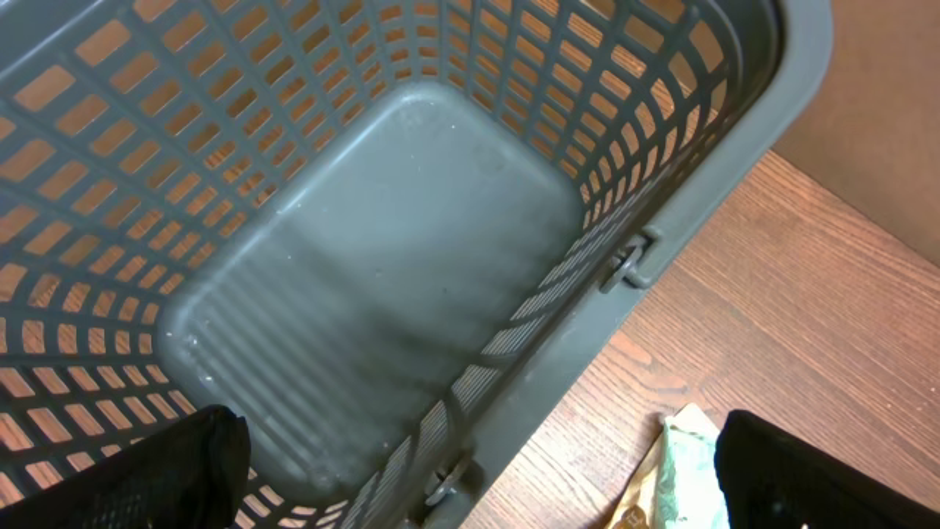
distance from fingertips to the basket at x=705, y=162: 12 centimetres.
